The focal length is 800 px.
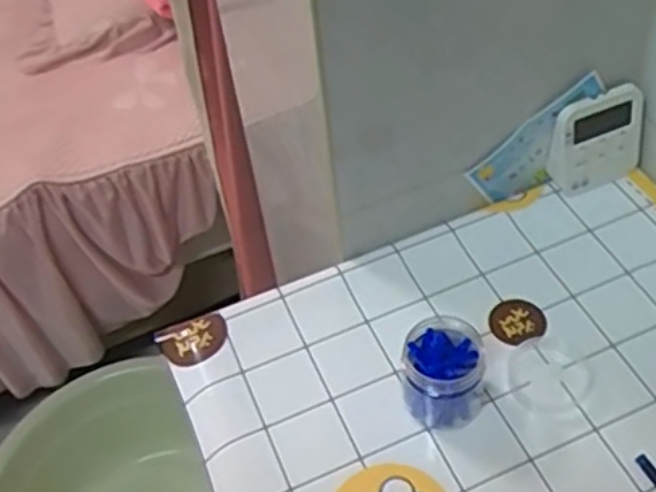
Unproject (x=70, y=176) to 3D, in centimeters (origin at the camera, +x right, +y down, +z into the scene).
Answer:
(-33.1, -8.9, 103.0)

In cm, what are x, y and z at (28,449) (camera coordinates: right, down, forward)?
(-43.2, 29.4, 116.1)

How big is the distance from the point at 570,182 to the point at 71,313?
32.79 inches

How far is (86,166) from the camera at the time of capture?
3.432 ft

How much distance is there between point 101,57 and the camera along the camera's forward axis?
48.00 inches

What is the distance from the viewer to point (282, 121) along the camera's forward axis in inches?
45.41

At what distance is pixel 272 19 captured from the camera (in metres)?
1.169

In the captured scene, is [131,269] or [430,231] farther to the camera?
[131,269]

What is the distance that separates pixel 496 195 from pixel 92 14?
84.6 cm

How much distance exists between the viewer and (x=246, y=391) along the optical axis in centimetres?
55.3

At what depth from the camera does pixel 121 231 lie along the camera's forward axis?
43.63 inches

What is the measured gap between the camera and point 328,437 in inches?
20.63

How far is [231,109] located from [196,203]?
9.51 inches

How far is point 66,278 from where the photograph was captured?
3.778 feet

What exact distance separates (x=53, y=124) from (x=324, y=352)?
0.678 m

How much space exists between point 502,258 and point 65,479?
2.877ft

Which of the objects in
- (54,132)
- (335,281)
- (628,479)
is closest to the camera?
(628,479)

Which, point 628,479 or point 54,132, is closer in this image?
point 628,479

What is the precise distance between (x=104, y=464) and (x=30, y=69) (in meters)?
0.625

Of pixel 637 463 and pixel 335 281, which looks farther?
pixel 335 281

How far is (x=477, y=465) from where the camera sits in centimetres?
50.4

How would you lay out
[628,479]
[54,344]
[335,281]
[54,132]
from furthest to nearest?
[54,344], [54,132], [335,281], [628,479]

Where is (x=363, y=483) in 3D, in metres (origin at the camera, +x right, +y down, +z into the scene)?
(0.023, 0.150, 0.502)
